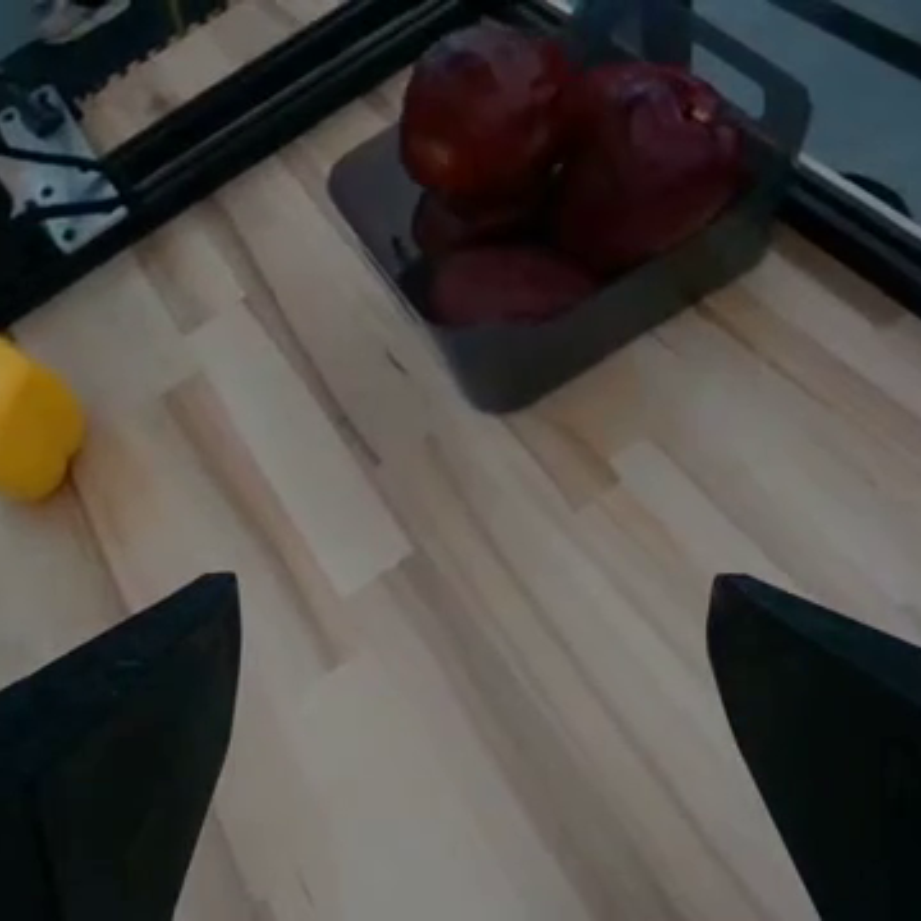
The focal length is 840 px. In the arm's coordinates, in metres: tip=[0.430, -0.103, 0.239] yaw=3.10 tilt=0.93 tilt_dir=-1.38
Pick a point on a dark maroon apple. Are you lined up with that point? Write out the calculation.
Dark maroon apple: at (651, 177)
Spot straight below the gripper: (624, 836)
Error right in the picture ≈ 0.046 m
Error up in the picture ≈ 0.234 m
Picture right, in the arm's axes = (cos(yaw), sin(yaw)) = (cos(3.10), sin(3.10)) = (-0.999, 0.042)
Picture up, in the arm's axes = (-sin(yaw), cos(yaw)) = (-0.042, -0.999)
Move = error right × picture right + error up × picture up = 0.046 × (-0.999, 0.042) + 0.234 × (-0.042, -0.999) = (-0.056, -0.232) m
Goal = tip + move = (0.430, -0.103) + (-0.056, -0.232) = (0.374, -0.335) m
Distance to move = √((-0.056)² + (-0.232)²) = 0.239 m
Lined up (within 0.02 m)? 0.239 ≥ 0.02, so no
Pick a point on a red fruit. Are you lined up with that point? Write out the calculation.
Red fruit: at (492, 72)
Spot straight below the gripper: (624, 836)
Error right in the picture ≈ -0.011 m
Error up in the picture ≈ 0.280 m
Picture right, in the arm's axes = (cos(yaw), sin(yaw)) = (cos(3.10), sin(3.10)) = (-0.999, 0.042)
Picture up, in the arm's axes = (-sin(yaw), cos(yaw)) = (-0.042, -0.999)
Move = error right × picture right + error up × picture up = -0.011 × (-0.999, 0.042) + 0.280 × (-0.042, -0.999) = (-0.001, -0.280) m
Goal = tip + move = (0.430, -0.103) + (-0.001, -0.280) = (0.429, -0.383) m
Distance to move = √((-0.001)² + (-0.280)²) = 0.280 m
Lined up (within 0.02 m)? 0.280 ≥ 0.02, so no
